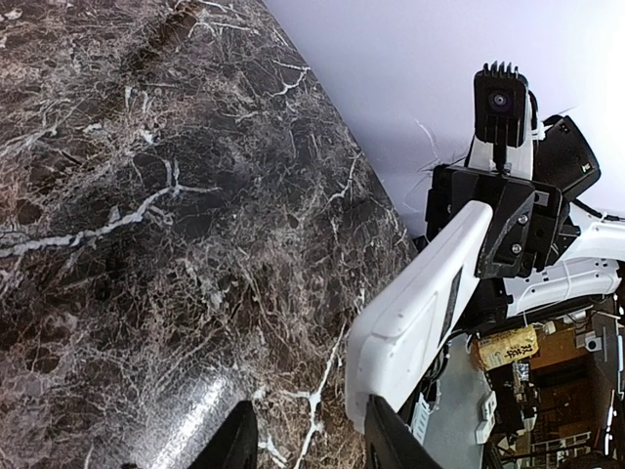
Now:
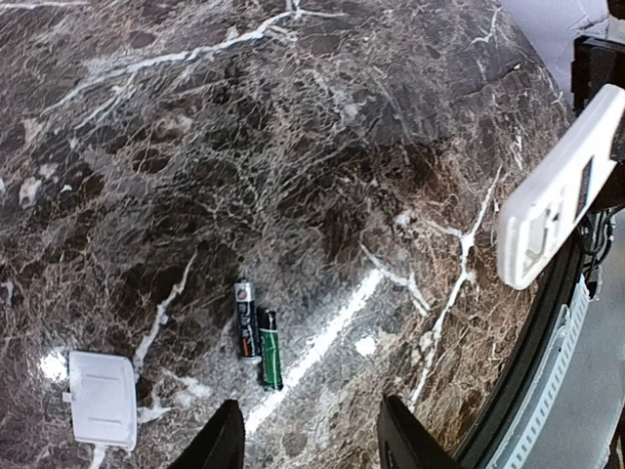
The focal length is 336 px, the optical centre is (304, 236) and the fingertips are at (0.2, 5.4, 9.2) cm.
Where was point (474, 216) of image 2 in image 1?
[320, 376]
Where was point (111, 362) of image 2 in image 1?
out of view
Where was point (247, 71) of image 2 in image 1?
[126, 263]
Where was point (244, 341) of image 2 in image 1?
out of view
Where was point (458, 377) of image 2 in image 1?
out of view
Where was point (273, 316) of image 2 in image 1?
out of view
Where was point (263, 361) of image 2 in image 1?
out of view
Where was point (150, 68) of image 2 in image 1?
[36, 253]
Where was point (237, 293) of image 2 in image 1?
out of view
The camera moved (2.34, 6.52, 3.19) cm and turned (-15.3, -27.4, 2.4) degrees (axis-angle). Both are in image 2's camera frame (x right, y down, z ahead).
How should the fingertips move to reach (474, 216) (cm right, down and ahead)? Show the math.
Match in image 1: (320, 376)
Lens distortion: too large to triangulate
Depth by eye ≈ 24.8 cm
Right of the camera ≈ 13.8 cm
Down from the camera ≈ -1.6 cm
From the fingertips = (right, down, depth) - fingertips = (13.8, -1.6, 24.8) - (0.2, 5.4, 9.2) = (13.6, -7.0, 15.6) cm
Between the fingers? no
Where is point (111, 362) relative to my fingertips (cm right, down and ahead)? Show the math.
Match in image 1: out of view, so can't triangulate
Depth by eye ≈ 13.7 cm
Right of the camera ≈ -9.4 cm
Down from the camera ≈ 6.2 cm
From the fingertips = (right, down, depth) - fingertips = (-9.4, 6.2, 13.7) - (0.2, 5.4, 9.2) = (-9.6, 0.8, 4.5) cm
Between the fingers? no
